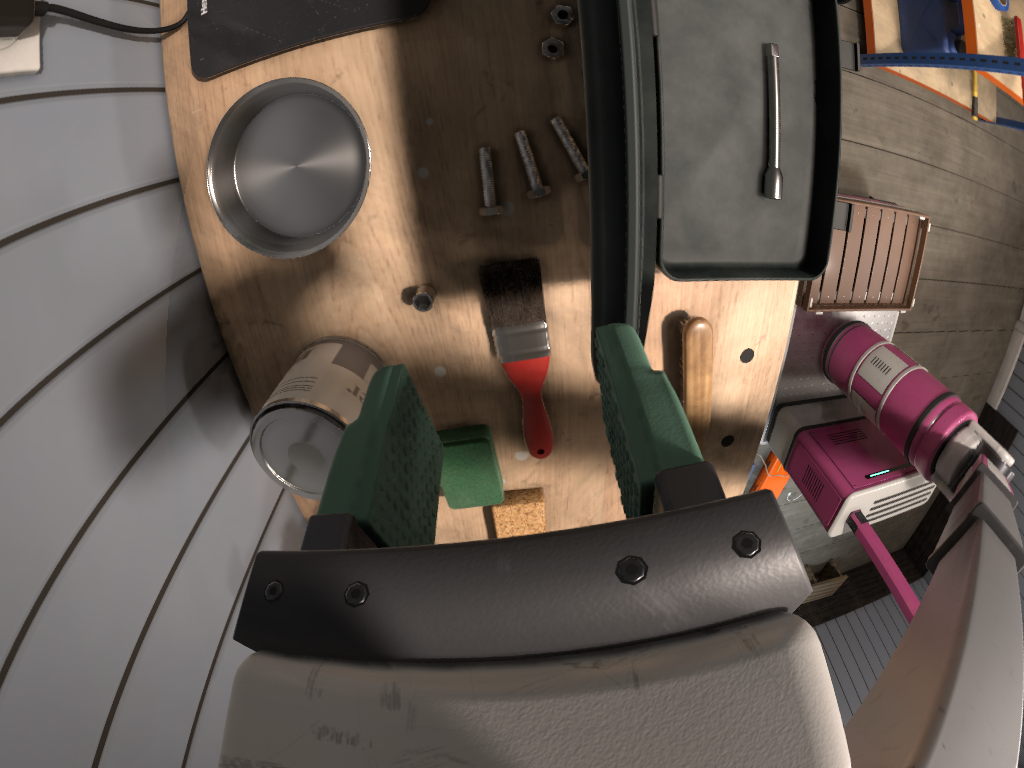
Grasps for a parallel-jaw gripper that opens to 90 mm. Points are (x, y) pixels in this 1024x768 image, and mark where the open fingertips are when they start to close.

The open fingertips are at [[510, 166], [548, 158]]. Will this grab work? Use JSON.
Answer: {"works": true}

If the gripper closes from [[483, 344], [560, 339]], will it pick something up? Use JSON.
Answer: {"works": true}

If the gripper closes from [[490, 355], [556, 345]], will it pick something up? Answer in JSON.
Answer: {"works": true}

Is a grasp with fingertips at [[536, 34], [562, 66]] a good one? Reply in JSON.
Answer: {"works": true}

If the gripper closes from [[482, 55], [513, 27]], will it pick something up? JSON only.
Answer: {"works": false, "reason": "misses"}

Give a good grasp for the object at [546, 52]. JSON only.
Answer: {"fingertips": [[532, 53], [571, 46]]}

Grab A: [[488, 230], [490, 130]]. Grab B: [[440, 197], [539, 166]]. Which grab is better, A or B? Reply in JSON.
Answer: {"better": "A", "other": "blocked"}

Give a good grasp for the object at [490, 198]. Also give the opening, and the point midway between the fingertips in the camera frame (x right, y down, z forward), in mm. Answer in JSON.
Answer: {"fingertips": [[467, 182], [508, 180]], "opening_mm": 33, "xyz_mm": [-20, -167, 336]}

